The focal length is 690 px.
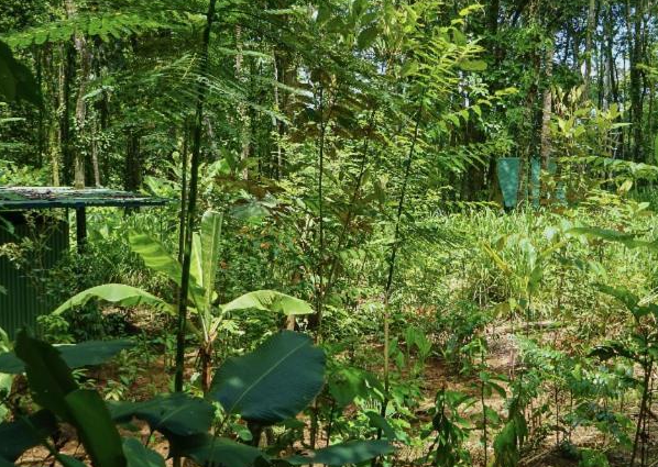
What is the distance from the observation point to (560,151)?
20.8 ft

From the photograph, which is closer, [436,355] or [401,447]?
[401,447]

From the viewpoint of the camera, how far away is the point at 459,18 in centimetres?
316

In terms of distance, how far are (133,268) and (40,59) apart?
10.3 m

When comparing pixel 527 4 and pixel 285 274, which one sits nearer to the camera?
pixel 285 274

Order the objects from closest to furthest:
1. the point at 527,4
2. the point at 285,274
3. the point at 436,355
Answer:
the point at 285,274, the point at 436,355, the point at 527,4

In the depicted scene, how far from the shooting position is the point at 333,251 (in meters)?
3.05

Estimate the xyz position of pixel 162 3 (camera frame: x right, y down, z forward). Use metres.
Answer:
(-0.46, -0.65, 1.94)

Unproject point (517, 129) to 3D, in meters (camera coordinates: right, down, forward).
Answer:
(4.07, -2.25, 14.43)

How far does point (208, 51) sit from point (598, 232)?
6.74 ft

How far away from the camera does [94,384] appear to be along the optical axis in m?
3.49

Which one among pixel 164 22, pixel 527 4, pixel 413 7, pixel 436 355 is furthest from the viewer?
pixel 527 4

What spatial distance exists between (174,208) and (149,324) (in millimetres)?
2912

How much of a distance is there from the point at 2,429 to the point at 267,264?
2804 millimetres

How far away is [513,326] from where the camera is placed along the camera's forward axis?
5164mm

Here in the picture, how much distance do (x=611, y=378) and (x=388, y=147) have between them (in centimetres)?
140

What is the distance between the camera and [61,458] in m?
0.84

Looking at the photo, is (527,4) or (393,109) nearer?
(393,109)

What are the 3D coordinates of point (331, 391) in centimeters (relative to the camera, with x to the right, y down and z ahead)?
(1, 53, 239)

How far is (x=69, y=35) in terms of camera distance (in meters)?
2.10

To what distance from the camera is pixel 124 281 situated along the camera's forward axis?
772 cm

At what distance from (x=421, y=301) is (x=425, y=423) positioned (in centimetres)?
106

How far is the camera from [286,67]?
307 cm
